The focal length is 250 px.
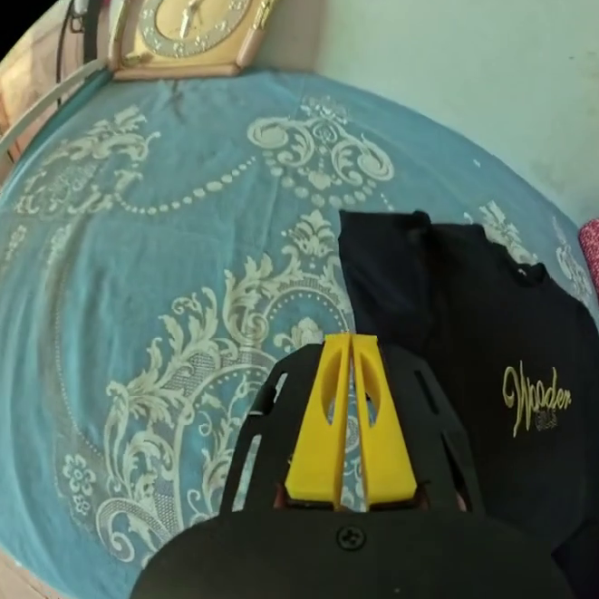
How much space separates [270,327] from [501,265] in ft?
1.294

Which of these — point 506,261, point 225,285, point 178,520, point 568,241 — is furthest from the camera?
point 568,241

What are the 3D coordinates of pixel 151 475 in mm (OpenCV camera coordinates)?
(-135, 138, 167)

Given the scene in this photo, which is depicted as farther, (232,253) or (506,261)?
(506,261)

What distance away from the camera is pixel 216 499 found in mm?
167

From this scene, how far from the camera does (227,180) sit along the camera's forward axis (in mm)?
309

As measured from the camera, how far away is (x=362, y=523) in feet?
0.131

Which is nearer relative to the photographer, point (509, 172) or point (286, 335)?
point (286, 335)

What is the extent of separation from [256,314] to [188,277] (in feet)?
0.261

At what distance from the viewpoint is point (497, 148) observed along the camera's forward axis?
533mm

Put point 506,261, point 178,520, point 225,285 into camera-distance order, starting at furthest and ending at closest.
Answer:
point 506,261 → point 225,285 → point 178,520

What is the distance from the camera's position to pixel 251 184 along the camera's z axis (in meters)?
0.312

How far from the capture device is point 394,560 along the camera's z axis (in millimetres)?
30

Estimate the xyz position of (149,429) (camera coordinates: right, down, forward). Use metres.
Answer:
(-0.135, 0.102, 0.184)

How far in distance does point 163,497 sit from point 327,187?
0.388 meters

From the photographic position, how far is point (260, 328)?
0.239 metres

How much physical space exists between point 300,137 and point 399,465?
439mm

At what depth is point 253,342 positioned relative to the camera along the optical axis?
23.2 centimetres

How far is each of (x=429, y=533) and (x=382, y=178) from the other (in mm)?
420

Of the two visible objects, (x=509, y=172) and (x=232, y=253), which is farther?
(x=509, y=172)

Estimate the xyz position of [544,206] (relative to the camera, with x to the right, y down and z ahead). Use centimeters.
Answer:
(73.5, -34.5, 53.6)

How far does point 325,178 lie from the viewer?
0.340 metres

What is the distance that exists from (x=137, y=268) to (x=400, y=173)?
1.303 ft
